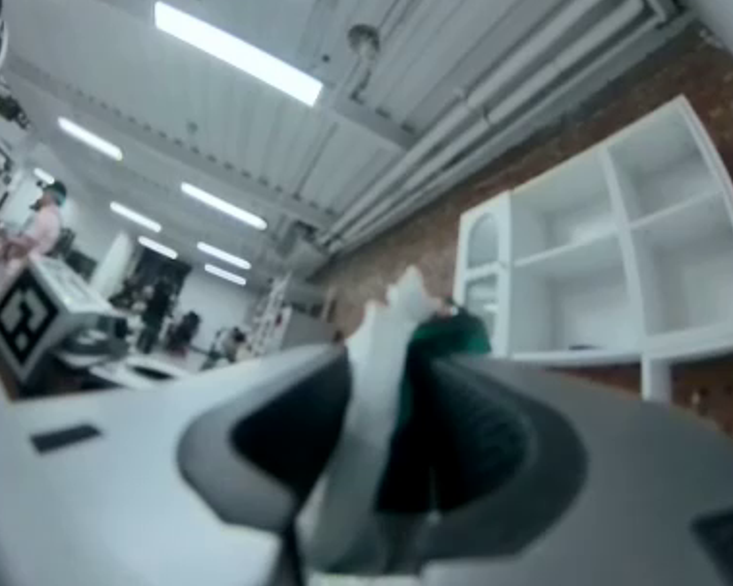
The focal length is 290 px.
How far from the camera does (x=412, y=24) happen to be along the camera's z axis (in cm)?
117.9

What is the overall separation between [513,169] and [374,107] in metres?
1.141

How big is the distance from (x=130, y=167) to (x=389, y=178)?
432.5cm

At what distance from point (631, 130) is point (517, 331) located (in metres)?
0.742

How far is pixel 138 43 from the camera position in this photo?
153.1 cm

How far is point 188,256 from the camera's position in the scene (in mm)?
7185

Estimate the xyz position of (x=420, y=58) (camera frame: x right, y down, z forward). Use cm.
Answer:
(33.3, -142.7, 139.6)

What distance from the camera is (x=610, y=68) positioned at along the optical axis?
85.8 centimetres

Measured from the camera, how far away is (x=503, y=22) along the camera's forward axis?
1.029m

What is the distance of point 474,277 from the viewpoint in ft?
3.680

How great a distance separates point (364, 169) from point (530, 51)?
1.908 m

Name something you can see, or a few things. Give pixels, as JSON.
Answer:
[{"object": "pack", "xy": [436, 343]}]

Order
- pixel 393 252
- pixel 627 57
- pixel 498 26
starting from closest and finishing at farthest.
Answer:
1. pixel 627 57
2. pixel 498 26
3. pixel 393 252

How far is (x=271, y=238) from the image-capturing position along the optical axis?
4822mm

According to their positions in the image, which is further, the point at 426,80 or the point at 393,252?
the point at 393,252

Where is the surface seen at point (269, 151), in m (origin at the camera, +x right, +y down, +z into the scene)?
(-1.022, -1.398, 2.669)

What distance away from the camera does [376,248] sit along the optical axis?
300.3cm

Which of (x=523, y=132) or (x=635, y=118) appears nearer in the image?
(x=635, y=118)
